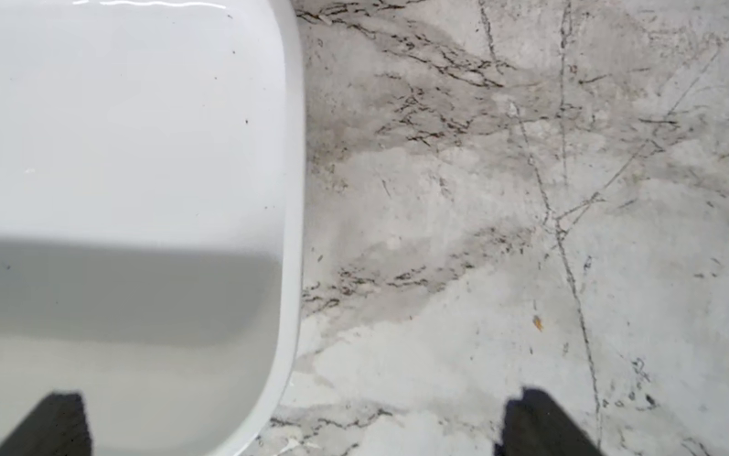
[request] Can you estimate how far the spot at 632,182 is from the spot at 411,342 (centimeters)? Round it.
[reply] 10
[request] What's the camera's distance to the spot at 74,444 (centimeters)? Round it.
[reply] 10
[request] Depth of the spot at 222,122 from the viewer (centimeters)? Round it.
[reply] 24
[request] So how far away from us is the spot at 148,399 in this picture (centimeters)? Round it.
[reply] 26
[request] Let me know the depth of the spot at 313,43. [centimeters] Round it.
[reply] 24
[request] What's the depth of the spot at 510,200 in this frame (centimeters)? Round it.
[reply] 24
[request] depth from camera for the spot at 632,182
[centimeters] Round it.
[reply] 24
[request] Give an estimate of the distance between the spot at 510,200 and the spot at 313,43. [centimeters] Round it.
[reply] 9
